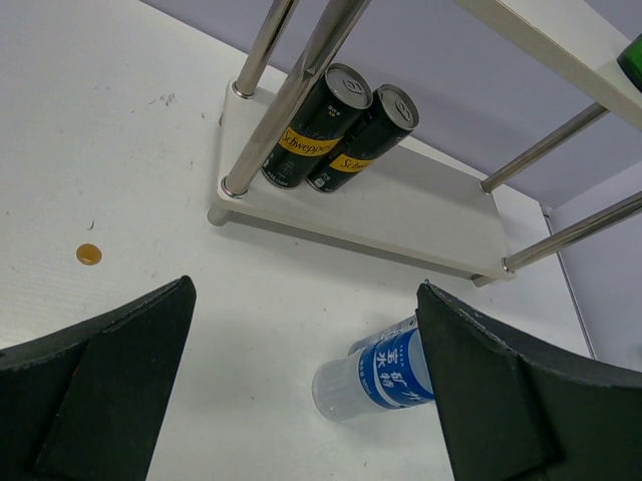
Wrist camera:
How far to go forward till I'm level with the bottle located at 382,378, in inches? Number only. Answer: 1.8
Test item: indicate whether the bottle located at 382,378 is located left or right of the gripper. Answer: right
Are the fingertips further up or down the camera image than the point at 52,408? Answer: up
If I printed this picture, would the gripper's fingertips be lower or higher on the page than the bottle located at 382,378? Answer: higher
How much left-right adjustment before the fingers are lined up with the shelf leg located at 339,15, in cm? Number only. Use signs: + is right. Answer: 1.7
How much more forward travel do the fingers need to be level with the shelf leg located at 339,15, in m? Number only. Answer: 0.206
